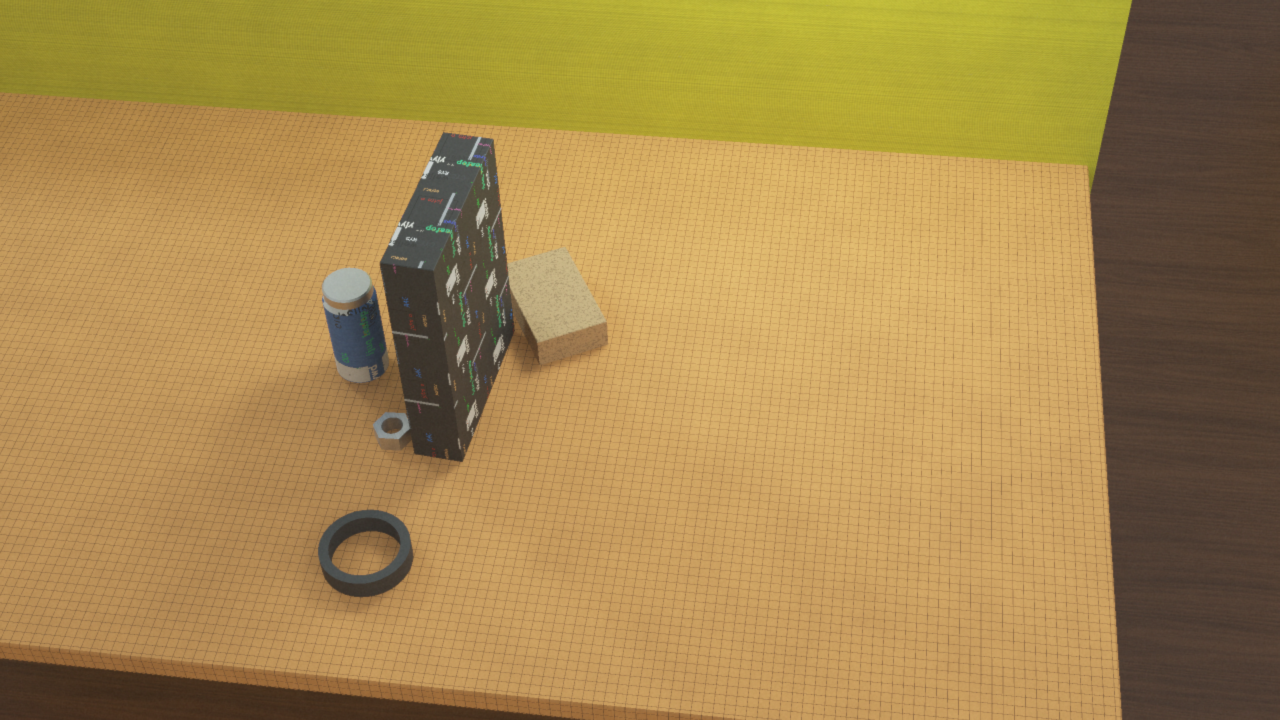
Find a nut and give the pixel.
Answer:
(391, 424)

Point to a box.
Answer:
(449, 295)

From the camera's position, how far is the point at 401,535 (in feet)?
6.053

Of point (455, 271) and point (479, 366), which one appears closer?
point (455, 271)

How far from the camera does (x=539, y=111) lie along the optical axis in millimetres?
2322

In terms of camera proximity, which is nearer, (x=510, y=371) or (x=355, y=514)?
(x=355, y=514)

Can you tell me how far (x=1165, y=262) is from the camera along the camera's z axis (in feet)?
10.348

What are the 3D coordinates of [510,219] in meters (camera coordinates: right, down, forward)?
(-0.165, -0.179, 2.220)

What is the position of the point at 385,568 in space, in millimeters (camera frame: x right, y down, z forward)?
(-265, 217, 1816)

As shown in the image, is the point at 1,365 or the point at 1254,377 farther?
the point at 1254,377

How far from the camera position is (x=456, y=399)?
1.880 metres

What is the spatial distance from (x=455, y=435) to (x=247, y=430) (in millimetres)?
255

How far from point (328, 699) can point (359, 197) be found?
0.779 m

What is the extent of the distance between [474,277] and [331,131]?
574 millimetres

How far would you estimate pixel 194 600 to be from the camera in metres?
1.823

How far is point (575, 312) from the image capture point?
2.046 metres

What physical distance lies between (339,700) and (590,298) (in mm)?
852

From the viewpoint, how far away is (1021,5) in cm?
210.1

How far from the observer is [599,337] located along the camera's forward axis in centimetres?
204.8
